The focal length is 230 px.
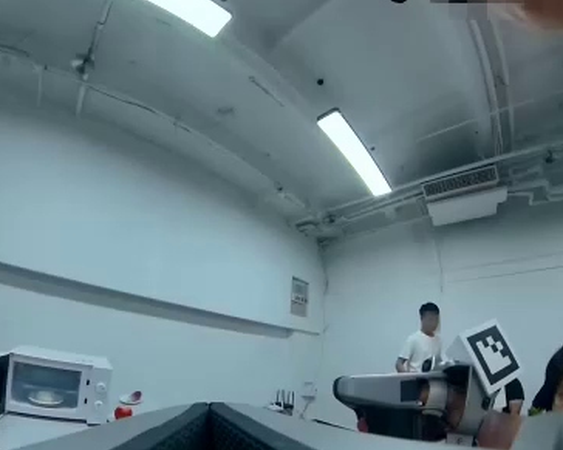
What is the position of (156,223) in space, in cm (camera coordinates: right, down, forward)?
(-113.3, -5.9, 199.4)

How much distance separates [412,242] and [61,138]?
170.48 inches

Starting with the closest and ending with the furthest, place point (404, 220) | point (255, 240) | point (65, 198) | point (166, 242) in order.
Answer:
point (65, 198) < point (166, 242) < point (255, 240) < point (404, 220)

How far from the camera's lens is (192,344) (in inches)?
78.43

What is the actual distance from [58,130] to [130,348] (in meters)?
2.134

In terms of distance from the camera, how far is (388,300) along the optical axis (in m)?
3.277

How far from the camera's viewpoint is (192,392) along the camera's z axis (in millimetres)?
1799

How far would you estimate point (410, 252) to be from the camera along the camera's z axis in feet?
11.149

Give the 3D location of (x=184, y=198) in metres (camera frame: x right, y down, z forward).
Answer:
(-0.977, -0.309, 2.340)

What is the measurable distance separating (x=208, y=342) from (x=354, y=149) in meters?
2.312

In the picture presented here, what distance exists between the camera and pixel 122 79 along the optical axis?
175.5 cm

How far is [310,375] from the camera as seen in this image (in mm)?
3169

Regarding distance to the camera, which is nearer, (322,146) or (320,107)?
(320,107)

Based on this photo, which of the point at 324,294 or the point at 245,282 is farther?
the point at 324,294

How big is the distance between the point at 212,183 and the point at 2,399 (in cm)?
267.8

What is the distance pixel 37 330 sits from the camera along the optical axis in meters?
0.987

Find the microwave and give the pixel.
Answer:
(44,390)

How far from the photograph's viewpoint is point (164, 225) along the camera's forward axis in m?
2.051
